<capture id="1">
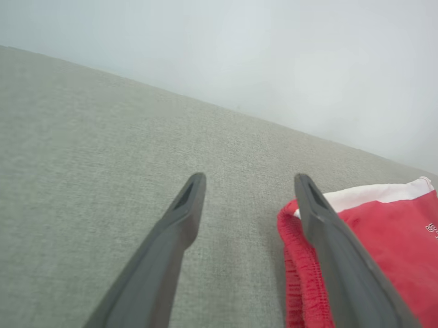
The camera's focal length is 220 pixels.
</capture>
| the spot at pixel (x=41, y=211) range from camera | 14.7cm |
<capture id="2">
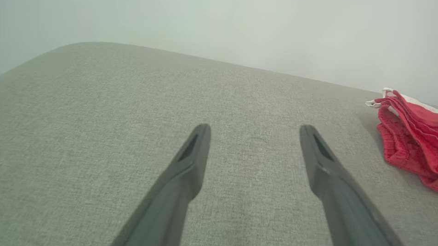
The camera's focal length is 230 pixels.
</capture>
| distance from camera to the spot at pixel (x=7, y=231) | 16.6cm |
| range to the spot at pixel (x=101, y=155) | 22.1cm |
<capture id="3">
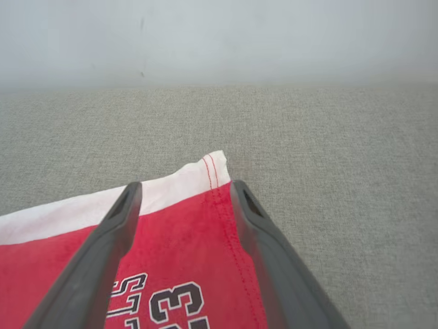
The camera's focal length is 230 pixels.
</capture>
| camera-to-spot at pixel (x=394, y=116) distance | 22.6cm |
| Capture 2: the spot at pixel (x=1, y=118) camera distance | 25.4cm |
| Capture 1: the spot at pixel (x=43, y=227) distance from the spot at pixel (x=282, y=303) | 16.0cm |
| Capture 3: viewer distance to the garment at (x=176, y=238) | 15.2cm |
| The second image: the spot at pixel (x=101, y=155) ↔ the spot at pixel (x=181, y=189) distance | 17.3cm |
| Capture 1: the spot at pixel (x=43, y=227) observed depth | 14.0cm |
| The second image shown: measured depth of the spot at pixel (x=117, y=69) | 35.9cm |
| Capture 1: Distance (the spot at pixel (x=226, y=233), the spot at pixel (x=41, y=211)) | 12.2cm |
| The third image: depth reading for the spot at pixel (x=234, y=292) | 12.8cm |
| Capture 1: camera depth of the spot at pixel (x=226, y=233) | 16.8cm |
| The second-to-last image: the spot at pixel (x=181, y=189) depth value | 7.8cm |
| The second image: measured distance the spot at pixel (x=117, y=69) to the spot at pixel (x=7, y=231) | 25.0cm |
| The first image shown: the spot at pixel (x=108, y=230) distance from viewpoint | 14.9cm |
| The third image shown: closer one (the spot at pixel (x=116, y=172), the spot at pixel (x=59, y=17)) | the spot at pixel (x=116, y=172) |
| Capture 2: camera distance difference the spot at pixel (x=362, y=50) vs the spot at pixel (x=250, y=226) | 40.2cm |
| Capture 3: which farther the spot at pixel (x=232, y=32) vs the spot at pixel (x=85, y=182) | the spot at pixel (x=232, y=32) |
